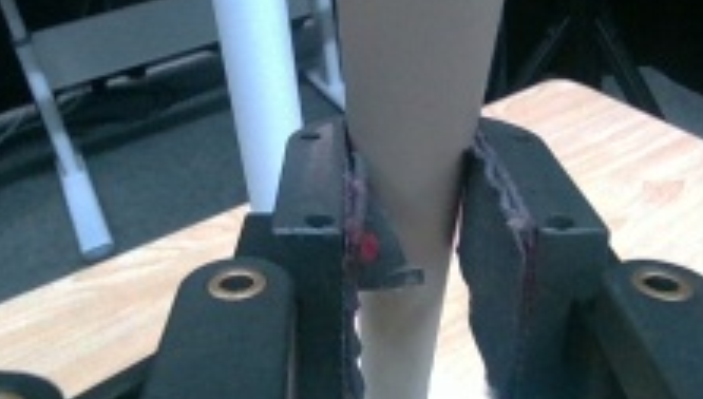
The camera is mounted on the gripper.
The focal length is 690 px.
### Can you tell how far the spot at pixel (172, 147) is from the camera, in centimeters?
178.5cm

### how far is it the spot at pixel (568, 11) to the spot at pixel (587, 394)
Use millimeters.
1484mm

